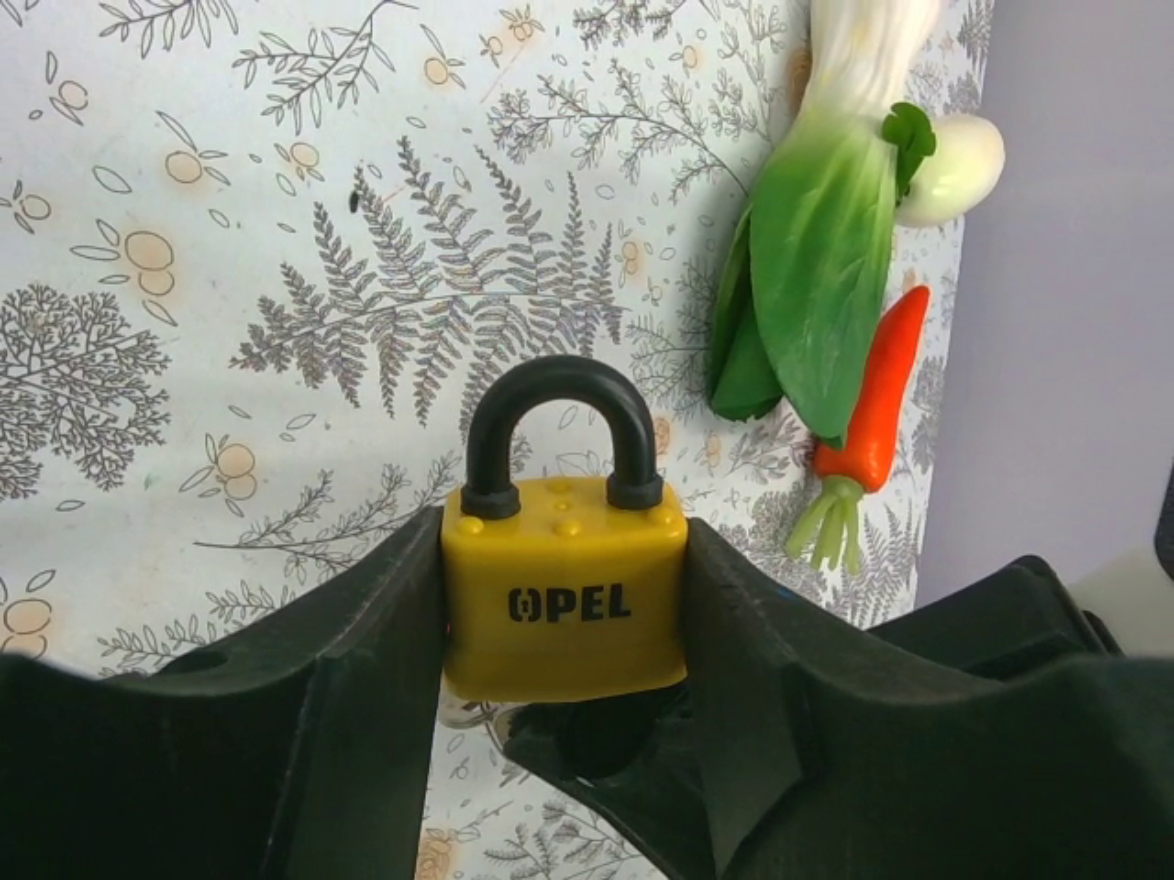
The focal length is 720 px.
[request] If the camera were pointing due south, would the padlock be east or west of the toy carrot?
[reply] east
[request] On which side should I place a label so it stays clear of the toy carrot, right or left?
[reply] left
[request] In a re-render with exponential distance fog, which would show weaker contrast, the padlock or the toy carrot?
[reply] the toy carrot
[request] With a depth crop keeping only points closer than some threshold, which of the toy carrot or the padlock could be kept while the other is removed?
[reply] the padlock
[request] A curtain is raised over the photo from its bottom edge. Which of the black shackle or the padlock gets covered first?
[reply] the padlock
